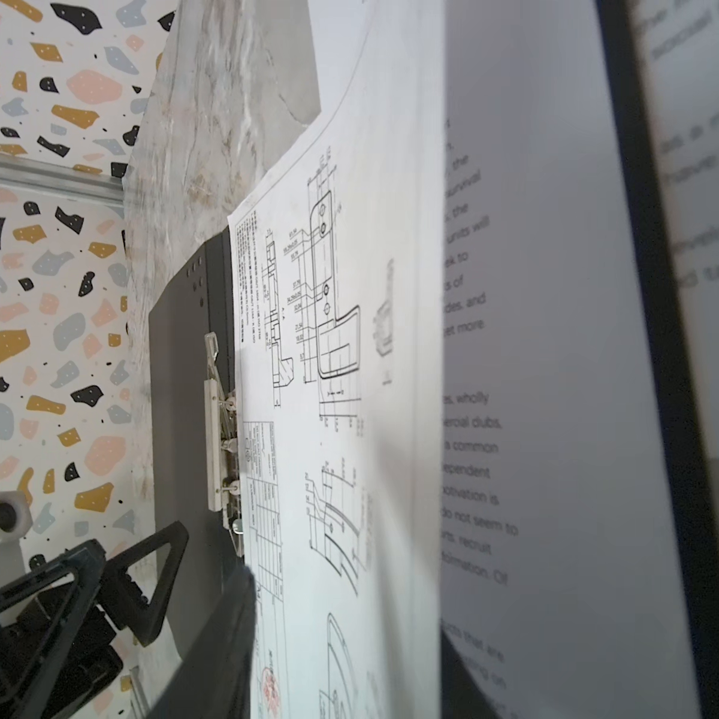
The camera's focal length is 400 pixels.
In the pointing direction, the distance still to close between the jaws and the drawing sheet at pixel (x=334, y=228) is 111 millimeters.
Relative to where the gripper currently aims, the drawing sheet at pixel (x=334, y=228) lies 8 millimeters right and 56 millimeters up.
